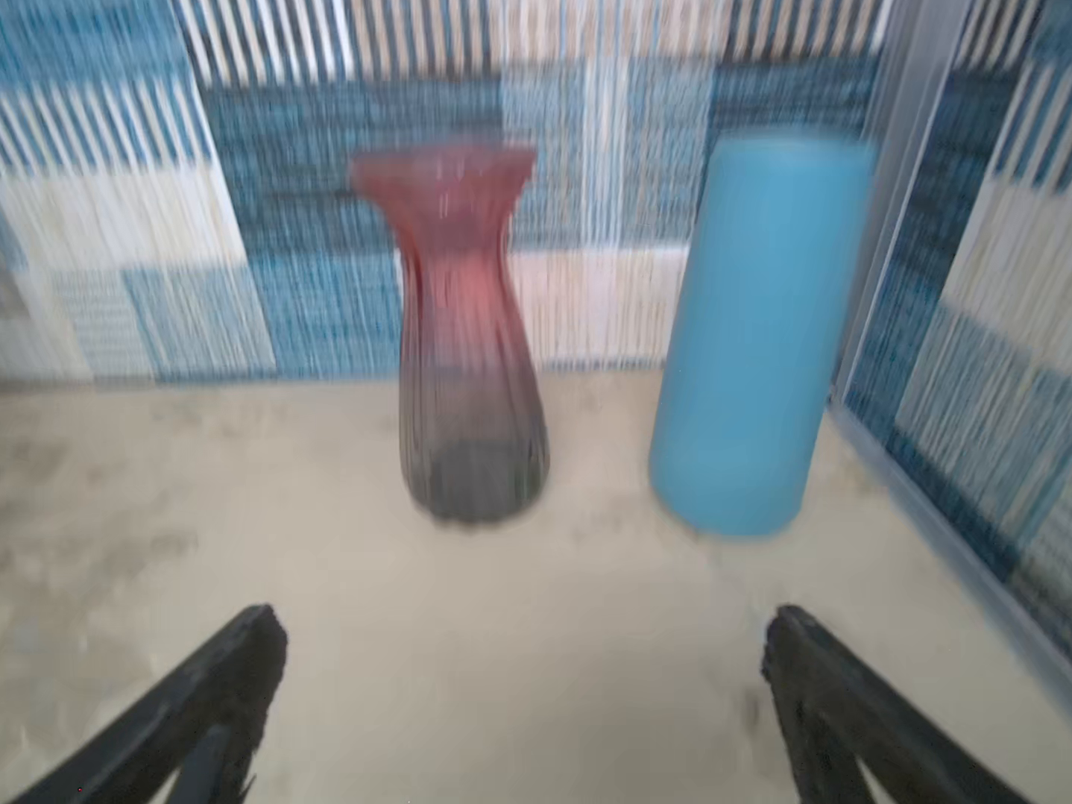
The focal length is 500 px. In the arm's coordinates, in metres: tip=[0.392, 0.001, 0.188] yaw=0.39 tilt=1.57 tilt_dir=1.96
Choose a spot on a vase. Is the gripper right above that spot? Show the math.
Vase: at (443, 195)
Spot straight below the gripper: below the image
Error right in the image ≈ -0.034 m
Error up in the image ≈ 0.189 m
Image right, in the arm's axes = (cos(yaw), sin(yaw)) = (cos(0.39), sin(0.39)) = (0.925, 0.380)
Image up, in the arm's axes = (-sin(yaw), cos(yaw)) = (-0.380, 0.925)
Move = error right × image right + error up × image up = -0.034 × (0.925, 0.380) + 0.189 × (-0.380, 0.925) = (-0.103, 0.162) m
New position = tip + move = (0.392, 0.001) + (-0.103, 0.162) = (0.289, 0.163) m
Distance to move = √((-0.103)² + 0.162²) = 0.192 m
Lined up (within 0.02 m)? 0.192 ≥ 0.02, so no
